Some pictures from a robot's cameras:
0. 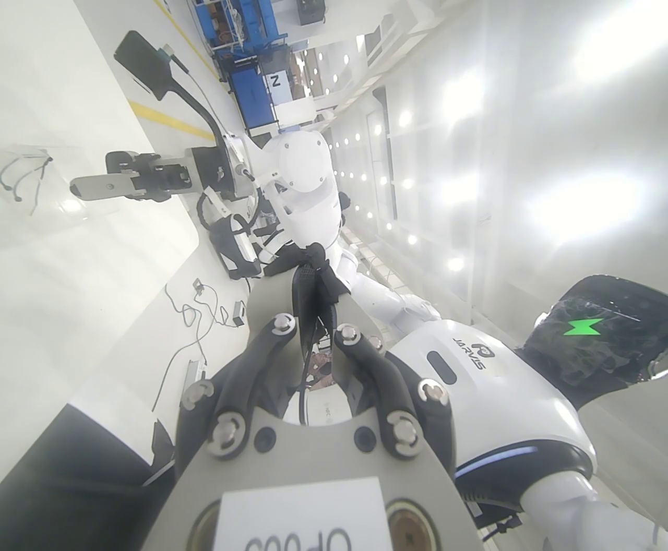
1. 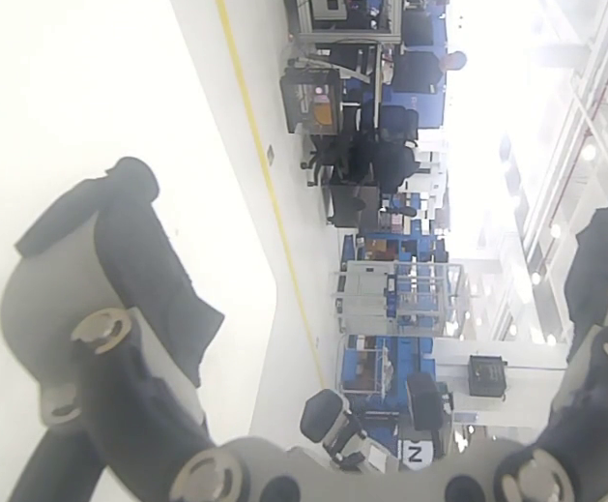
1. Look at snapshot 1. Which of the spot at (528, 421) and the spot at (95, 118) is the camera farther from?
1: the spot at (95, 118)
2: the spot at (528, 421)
2
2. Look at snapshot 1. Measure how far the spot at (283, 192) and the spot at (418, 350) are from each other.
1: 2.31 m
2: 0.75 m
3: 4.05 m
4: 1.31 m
3
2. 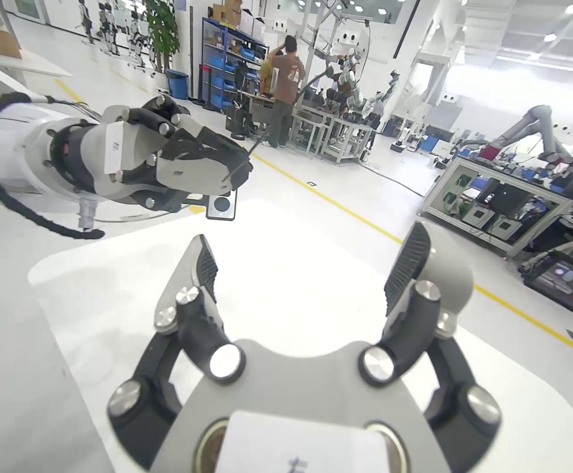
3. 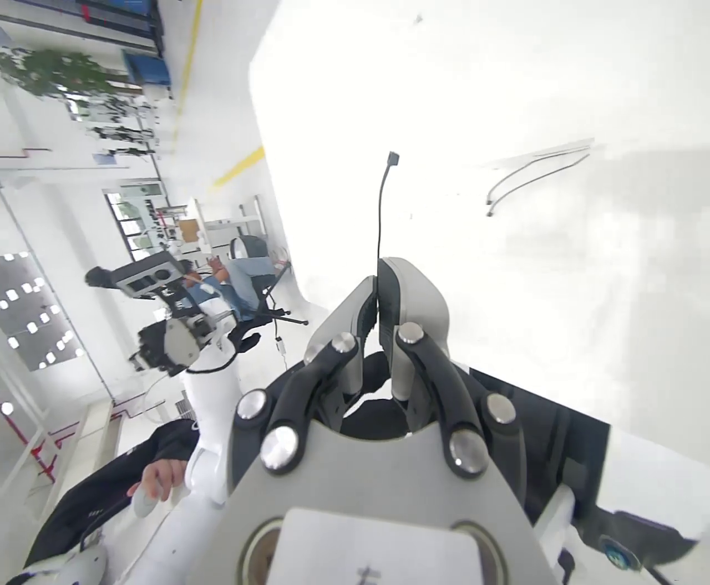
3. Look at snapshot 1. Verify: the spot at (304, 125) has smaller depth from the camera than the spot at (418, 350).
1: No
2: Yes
2
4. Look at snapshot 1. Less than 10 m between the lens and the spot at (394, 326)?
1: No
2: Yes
2
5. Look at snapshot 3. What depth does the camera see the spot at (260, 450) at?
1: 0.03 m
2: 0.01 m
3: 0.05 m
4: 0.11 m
3
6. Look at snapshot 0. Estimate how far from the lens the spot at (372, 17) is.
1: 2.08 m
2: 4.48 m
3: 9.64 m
2
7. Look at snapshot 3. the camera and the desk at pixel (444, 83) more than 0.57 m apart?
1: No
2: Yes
1
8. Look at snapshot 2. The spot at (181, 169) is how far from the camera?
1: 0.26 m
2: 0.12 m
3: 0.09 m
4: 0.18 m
2
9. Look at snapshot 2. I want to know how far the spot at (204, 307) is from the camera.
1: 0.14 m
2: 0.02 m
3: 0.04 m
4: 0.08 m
4
